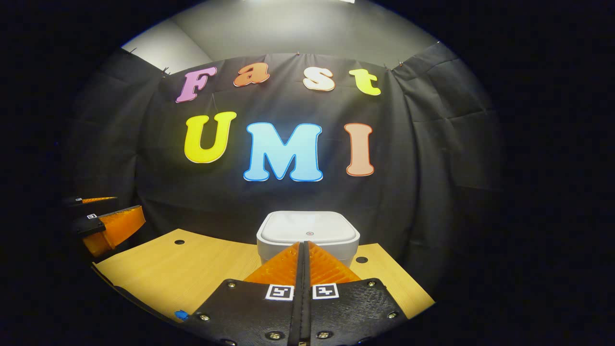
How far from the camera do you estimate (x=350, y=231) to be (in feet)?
0.883

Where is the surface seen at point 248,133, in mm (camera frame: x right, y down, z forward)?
(-259, -225, 655)

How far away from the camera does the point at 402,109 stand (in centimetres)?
71.2

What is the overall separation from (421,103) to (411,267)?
116.5cm

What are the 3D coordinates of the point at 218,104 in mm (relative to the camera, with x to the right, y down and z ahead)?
(-458, -438, 642)

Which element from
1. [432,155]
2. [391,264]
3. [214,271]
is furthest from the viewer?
[432,155]

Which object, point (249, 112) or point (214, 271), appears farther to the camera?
point (249, 112)

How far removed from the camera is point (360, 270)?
0.470 meters

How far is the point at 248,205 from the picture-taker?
65.9 centimetres

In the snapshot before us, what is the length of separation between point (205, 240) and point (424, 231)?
1180 millimetres

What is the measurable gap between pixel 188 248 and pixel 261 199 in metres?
0.445

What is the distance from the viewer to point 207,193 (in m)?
0.637

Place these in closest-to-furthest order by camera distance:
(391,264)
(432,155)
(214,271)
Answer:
(214,271)
(391,264)
(432,155)

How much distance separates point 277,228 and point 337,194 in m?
0.460

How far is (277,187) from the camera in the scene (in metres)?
0.666

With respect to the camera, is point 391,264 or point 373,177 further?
point 373,177

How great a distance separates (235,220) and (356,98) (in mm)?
952

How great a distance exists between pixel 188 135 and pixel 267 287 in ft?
2.826

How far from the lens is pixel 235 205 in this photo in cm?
65.3

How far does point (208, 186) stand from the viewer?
637 mm

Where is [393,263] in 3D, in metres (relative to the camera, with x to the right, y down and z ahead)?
(0.397, 0.438, 0.488)

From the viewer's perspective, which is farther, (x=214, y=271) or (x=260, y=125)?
(x=260, y=125)

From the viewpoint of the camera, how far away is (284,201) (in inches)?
26.50
